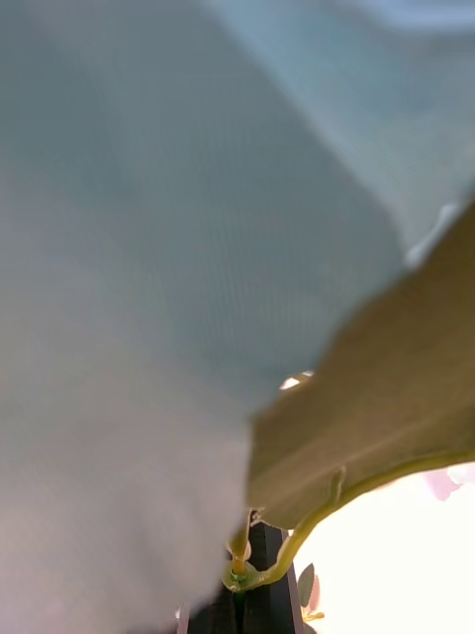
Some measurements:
* **range to point (409, 556):** 39.6 centimetres
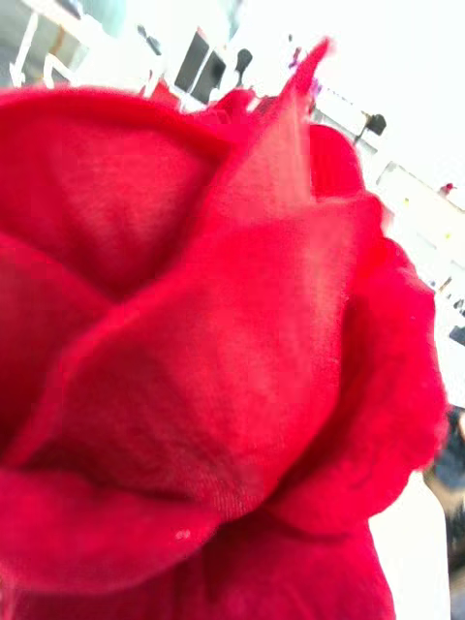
* **range to point (417, 85):** 471.5 centimetres
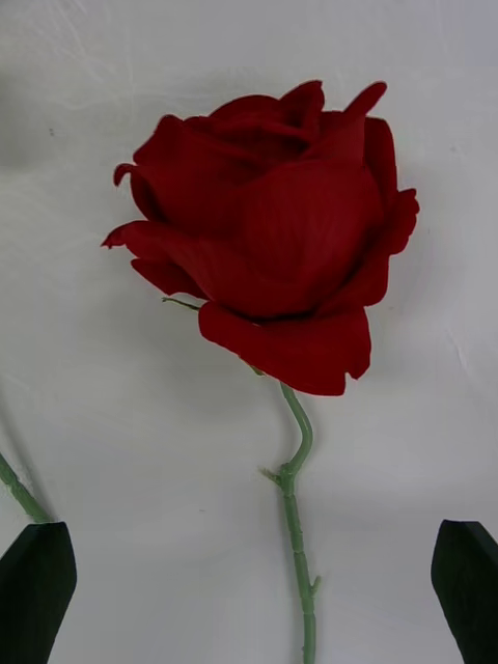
* **range to point (180, 215):** 11.0 centimetres
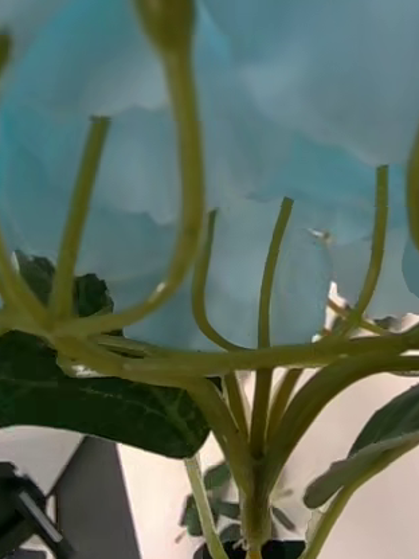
* **range to point (343, 442):** 46.9 centimetres
